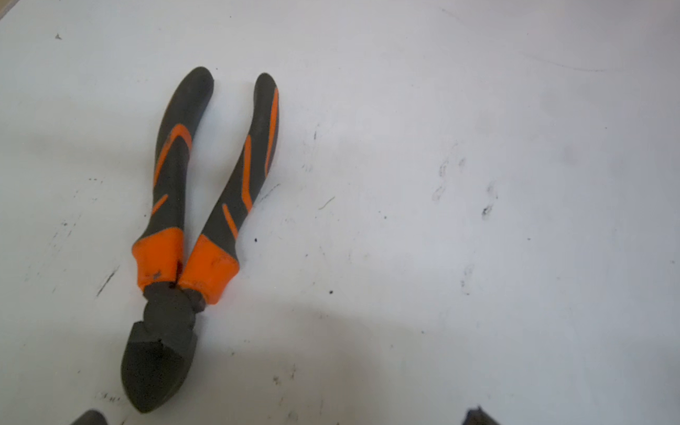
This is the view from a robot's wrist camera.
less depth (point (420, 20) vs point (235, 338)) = point (235, 338)
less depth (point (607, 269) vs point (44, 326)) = point (44, 326)
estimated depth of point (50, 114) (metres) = 0.177
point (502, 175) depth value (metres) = 0.206
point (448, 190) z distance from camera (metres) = 0.195
